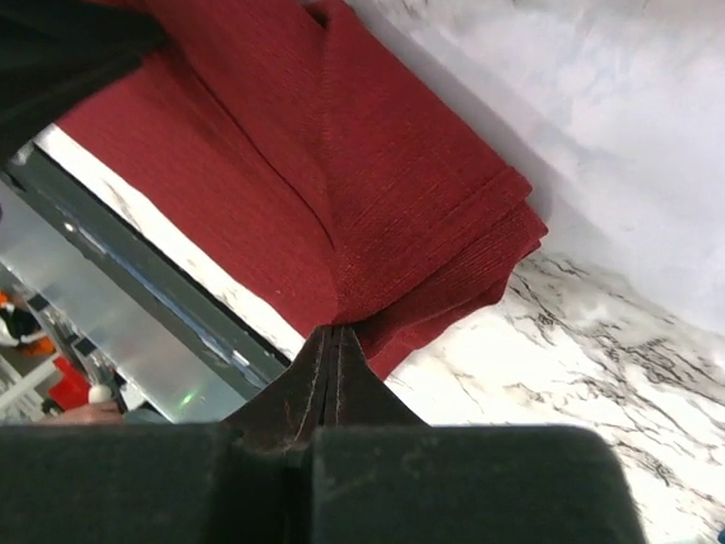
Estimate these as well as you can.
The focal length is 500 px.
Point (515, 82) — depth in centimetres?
around 12.7 centimeters
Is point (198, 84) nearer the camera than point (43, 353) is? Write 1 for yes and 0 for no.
1
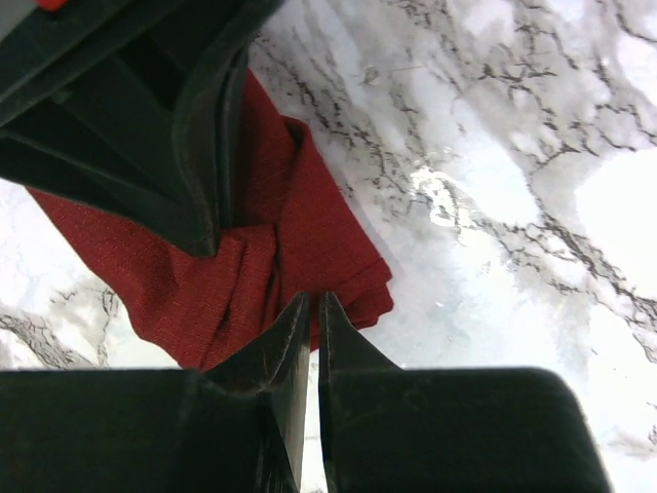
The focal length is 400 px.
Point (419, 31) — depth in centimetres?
around 14.6 centimeters
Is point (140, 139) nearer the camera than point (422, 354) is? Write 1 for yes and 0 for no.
1
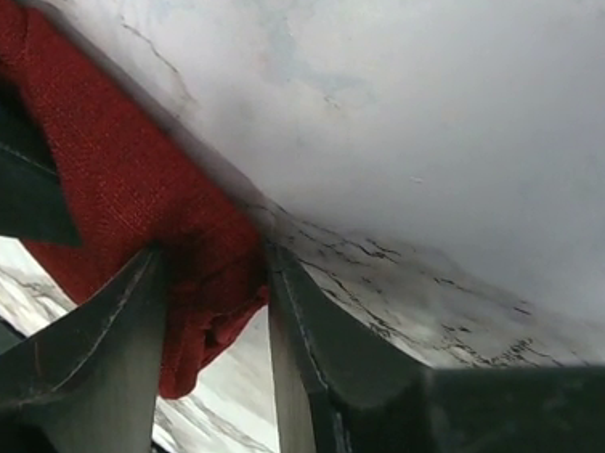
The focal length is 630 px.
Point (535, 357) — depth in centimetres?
around 13.1 centimeters
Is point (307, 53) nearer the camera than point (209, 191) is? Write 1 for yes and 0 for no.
1
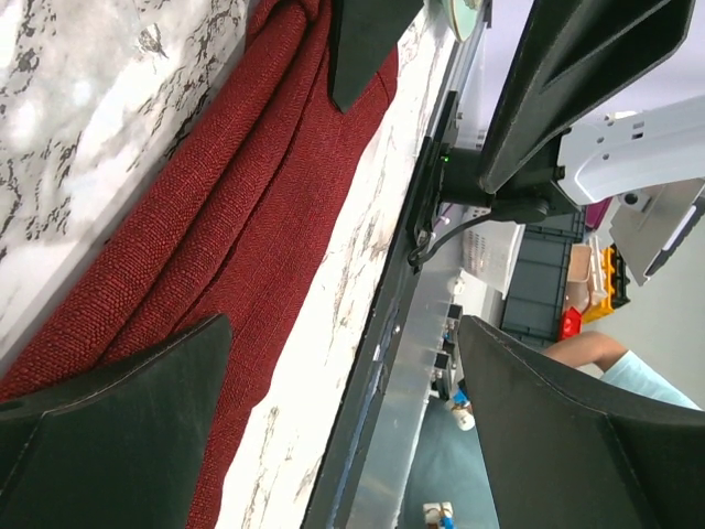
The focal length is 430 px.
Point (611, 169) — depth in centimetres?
around 36.4 centimeters
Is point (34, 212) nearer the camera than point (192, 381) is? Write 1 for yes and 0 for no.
1
